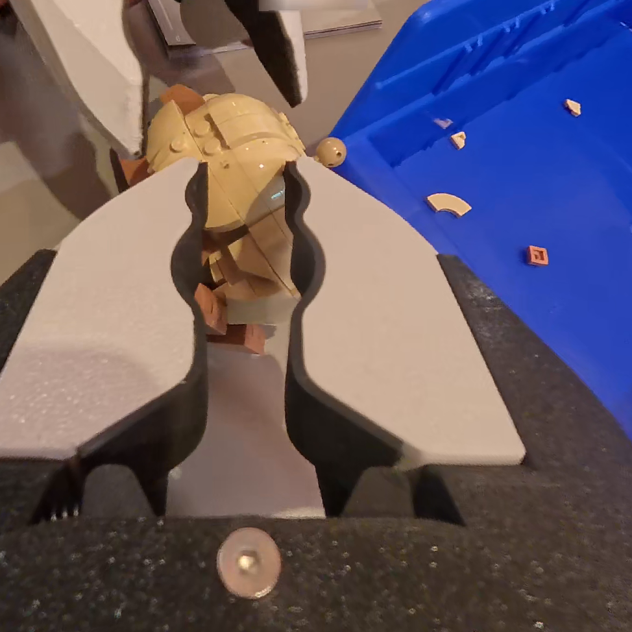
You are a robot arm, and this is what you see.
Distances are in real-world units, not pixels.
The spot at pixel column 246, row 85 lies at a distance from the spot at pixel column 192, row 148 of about 11.9 cm.
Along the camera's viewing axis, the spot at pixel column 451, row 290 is 9.2 cm out.
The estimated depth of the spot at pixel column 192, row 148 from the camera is 13.7 cm.
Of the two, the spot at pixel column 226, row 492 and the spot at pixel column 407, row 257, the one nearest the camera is the spot at pixel column 407, row 257.
